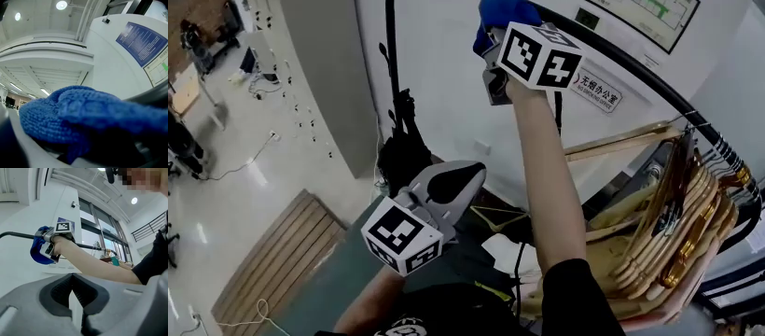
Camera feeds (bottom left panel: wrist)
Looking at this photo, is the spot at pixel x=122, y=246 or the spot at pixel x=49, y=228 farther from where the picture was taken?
the spot at pixel x=122, y=246
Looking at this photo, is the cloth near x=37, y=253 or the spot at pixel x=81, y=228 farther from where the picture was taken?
the spot at pixel x=81, y=228
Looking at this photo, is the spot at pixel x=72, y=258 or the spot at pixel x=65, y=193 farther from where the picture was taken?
the spot at pixel x=65, y=193
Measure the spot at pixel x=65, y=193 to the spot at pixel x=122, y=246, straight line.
328.8 centimeters
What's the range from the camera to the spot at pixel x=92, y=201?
239.5 centimeters
